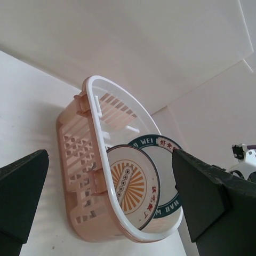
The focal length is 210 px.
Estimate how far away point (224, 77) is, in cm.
87.1
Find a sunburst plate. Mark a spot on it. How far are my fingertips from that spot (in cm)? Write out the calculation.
Where the fingertips would meet: pixel (108, 153), depth ≈ 14.9 cm
Sunburst plate: pixel (129, 184), depth ≈ 46.8 cm
Forward = object depth - fingertip depth = 46.8 - 14.9 = 31.9 cm
Right of the fingertips ≈ 3.4 cm
Down from the fingertips ≈ 10.3 cm
Total distance = √(forward² + right² + down²) = √(31.9² + 3.4² + 10.3²) = 33.7 cm
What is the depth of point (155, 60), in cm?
72.9
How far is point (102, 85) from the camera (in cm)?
56.5
